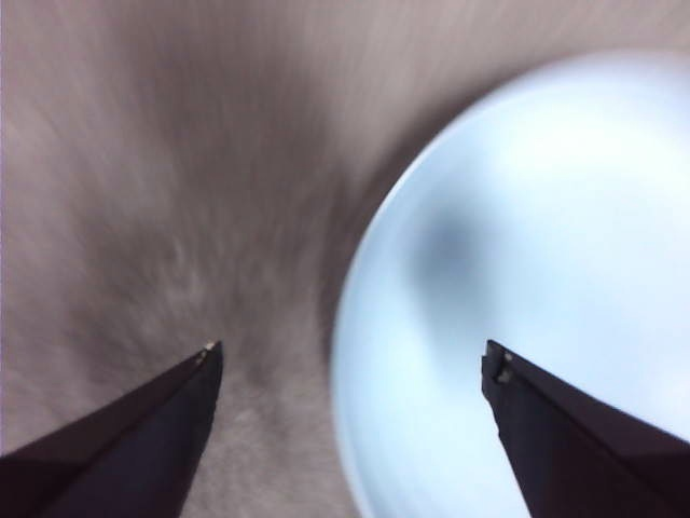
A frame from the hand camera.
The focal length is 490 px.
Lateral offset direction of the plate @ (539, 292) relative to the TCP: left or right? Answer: Right
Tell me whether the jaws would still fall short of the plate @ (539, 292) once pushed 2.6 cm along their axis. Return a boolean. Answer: True
